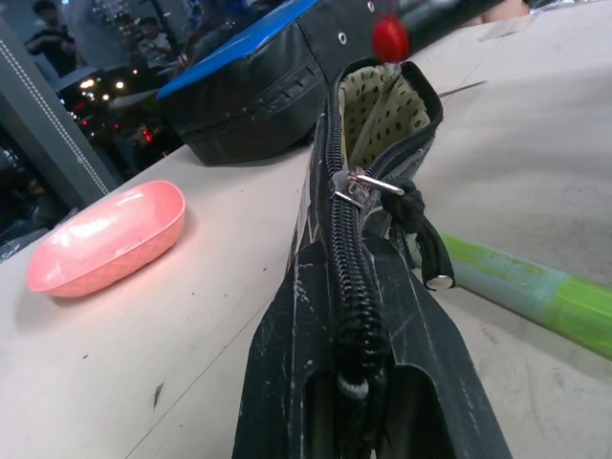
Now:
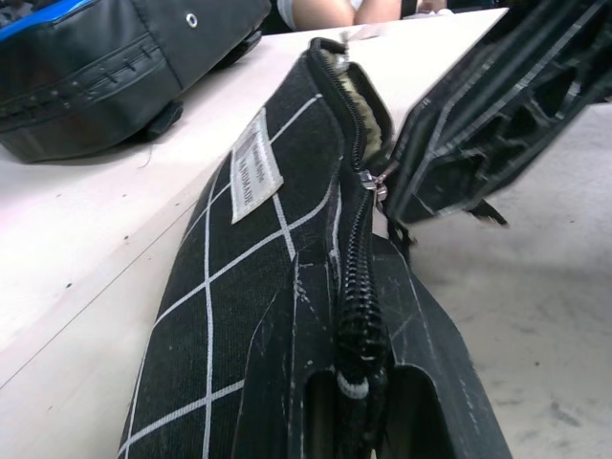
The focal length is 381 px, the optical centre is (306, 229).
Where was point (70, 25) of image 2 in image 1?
[260, 55]
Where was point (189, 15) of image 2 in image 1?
[341, 34]
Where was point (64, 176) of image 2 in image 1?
[242, 175]
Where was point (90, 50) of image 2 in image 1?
[272, 73]
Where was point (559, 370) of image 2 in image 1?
out of view
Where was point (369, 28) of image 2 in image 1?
[503, 25]
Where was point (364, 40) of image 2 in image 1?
[502, 37]
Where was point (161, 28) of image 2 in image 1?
[320, 48]
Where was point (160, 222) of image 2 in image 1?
hidden
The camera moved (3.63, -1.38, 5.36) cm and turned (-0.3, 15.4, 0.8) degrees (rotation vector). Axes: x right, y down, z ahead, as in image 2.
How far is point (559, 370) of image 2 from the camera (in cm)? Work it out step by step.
Same point in image 1: out of view, so can't triangulate
Depth by eye: about 12.0 cm
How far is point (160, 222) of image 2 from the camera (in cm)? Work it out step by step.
Same point in image 1: hidden, so can't triangulate
Depth by eye: about 24.7 cm
